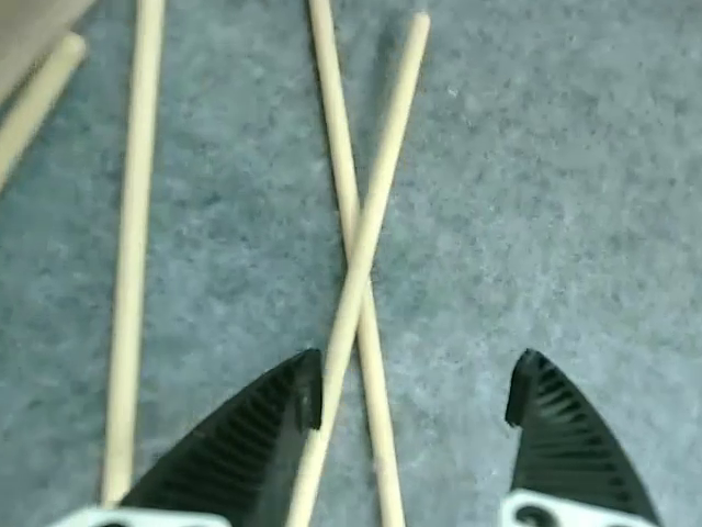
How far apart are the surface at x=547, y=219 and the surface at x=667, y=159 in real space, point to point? 5.6 centimeters.
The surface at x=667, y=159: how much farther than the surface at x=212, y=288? 4.8 centimeters.
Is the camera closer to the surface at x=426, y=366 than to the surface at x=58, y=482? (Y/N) N.
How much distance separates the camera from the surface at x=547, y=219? 16.7 centimeters.
